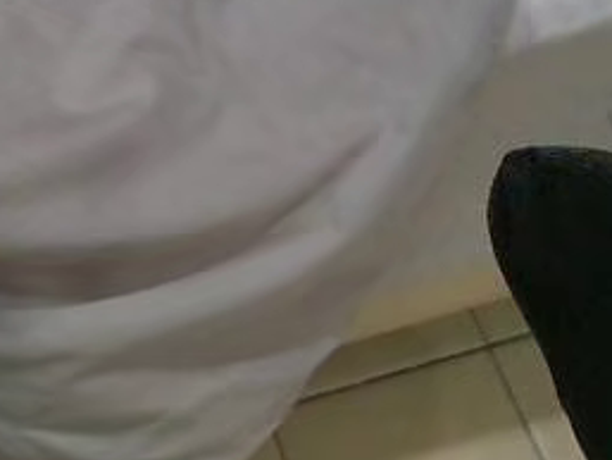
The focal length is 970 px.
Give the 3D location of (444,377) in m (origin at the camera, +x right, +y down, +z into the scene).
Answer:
(0.105, 0.114, 0.812)

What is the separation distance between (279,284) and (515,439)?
19.47 inches

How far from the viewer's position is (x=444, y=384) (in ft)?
2.66

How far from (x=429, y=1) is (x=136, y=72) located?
0.383 feet

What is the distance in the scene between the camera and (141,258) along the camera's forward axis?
32.9cm

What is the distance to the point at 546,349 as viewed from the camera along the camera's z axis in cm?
10.2

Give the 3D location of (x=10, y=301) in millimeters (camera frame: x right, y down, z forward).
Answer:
(-100, 25, 322)

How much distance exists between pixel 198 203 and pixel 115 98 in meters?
0.05

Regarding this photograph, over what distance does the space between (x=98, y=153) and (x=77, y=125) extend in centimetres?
1.2

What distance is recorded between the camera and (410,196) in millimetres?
375

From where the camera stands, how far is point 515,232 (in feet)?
0.35

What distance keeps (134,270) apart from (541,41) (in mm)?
195

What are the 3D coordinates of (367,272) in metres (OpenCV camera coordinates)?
(0.022, 0.016, 0.384)

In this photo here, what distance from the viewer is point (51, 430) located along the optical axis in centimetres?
34.8

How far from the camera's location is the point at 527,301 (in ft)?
0.34

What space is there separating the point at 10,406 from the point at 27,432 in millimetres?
14

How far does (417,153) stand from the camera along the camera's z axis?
366mm

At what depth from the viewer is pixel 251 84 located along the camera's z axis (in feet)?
1.12
